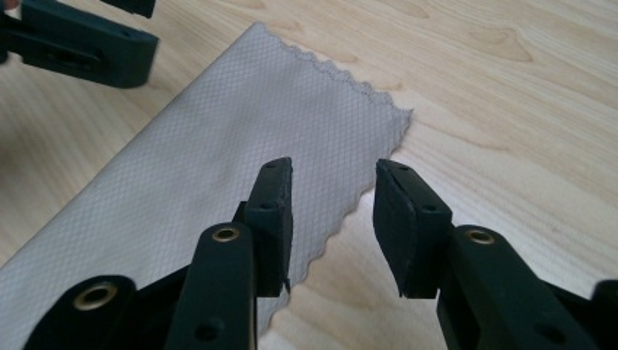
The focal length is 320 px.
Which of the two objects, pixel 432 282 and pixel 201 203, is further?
pixel 201 203

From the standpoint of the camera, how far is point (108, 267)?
0.509 ft

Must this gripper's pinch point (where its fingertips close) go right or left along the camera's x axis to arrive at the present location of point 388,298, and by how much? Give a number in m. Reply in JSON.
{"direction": "right", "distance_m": 0.026}

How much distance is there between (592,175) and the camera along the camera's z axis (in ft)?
0.493

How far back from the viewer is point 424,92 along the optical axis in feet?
0.591

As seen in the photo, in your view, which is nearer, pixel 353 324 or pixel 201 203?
pixel 353 324

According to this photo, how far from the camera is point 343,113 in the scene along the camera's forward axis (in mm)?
179

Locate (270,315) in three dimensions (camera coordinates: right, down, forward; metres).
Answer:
(-0.017, 0.062, 0.139)

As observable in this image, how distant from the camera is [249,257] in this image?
6.2 centimetres

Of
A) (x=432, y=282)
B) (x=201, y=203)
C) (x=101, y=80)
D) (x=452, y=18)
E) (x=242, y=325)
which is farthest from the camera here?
(x=452, y=18)

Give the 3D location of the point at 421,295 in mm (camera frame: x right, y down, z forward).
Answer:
(26, 28, 74)

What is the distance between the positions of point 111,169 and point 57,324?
5.96 inches

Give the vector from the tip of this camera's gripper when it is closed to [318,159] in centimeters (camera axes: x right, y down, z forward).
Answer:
(-0.4, -1.5, 5.6)

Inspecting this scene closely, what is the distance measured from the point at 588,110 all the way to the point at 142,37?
21.4 centimetres

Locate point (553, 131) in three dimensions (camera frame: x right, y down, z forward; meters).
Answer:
(0.126, -0.022, 0.162)

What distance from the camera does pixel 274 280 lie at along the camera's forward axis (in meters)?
0.073

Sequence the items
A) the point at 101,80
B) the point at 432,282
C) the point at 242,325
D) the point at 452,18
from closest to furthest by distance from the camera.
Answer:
the point at 242,325
the point at 432,282
the point at 101,80
the point at 452,18

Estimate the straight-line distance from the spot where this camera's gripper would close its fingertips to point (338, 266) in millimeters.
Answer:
48

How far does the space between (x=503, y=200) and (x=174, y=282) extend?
0.484 feet

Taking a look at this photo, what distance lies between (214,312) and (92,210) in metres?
0.157

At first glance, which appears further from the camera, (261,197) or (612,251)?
(612,251)

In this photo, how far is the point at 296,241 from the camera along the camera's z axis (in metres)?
0.151

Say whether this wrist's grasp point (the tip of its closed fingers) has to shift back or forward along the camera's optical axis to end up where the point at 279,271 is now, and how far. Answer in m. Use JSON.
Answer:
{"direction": "back", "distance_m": 0.039}

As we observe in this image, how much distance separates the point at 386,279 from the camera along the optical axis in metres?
0.140

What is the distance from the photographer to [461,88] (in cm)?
17.9

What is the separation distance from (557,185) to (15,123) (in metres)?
0.315
